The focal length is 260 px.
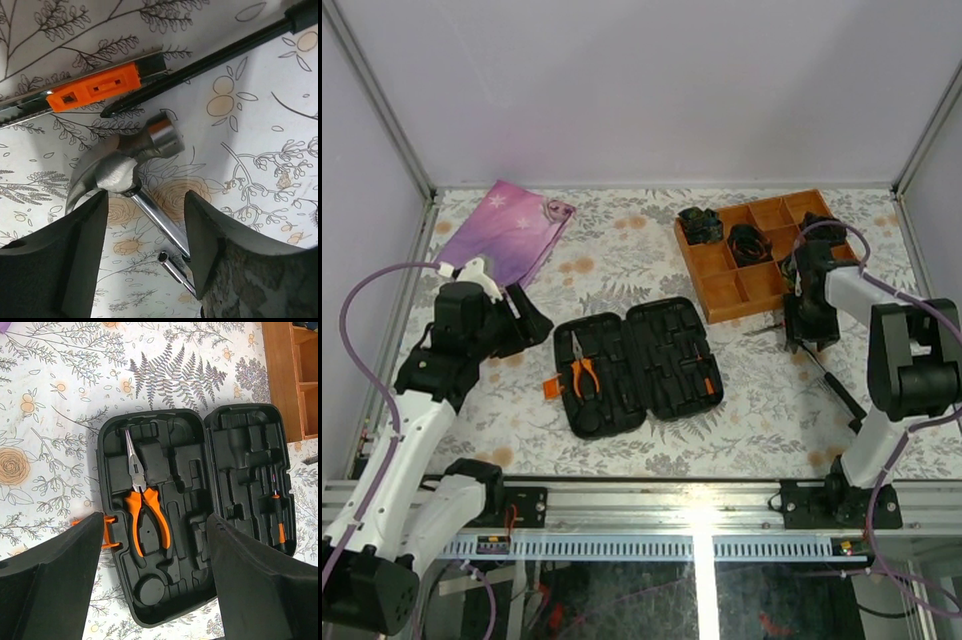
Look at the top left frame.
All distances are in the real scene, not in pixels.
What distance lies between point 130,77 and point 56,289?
7.6 centimetres

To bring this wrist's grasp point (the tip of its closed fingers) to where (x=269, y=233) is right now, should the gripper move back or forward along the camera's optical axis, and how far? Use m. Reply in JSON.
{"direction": "forward", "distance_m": 0.046}

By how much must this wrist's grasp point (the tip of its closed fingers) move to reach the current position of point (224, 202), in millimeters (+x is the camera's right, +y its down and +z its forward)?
(49, 8, 18)

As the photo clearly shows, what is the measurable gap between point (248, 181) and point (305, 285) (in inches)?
4.77

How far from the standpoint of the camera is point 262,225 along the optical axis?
0.19 m

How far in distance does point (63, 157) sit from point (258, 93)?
3.89 inches

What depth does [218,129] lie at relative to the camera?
0.13 m

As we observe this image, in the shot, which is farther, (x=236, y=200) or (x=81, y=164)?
(x=236, y=200)

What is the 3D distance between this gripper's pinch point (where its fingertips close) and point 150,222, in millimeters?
30

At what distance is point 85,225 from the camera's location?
0.09 meters

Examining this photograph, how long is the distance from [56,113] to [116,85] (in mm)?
32

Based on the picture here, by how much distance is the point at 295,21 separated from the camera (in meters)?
0.10

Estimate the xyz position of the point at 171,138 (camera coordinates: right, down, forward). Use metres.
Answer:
(0.005, -0.009, 0.113)

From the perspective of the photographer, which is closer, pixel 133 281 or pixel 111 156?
pixel 111 156

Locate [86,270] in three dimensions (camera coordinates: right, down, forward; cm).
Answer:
(-2.7, 4.1, 9.3)

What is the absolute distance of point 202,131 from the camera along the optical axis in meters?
0.13

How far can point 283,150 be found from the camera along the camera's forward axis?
146mm

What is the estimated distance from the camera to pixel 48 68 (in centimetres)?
10.2

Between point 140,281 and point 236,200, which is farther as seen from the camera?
point 140,281

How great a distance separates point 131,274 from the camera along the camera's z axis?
0.21 metres

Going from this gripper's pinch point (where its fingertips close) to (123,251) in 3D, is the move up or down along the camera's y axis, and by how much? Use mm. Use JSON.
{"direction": "down", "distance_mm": 47}

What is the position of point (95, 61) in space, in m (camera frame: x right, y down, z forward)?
(-0.026, -0.039, 0.102)

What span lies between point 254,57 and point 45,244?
0.10m

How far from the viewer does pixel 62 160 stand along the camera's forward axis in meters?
0.13

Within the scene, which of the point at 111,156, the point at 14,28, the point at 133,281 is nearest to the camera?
the point at 14,28

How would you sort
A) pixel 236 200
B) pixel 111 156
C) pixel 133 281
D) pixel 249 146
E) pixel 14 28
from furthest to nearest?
pixel 133 281
pixel 236 200
pixel 249 146
pixel 111 156
pixel 14 28

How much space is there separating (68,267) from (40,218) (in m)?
0.09
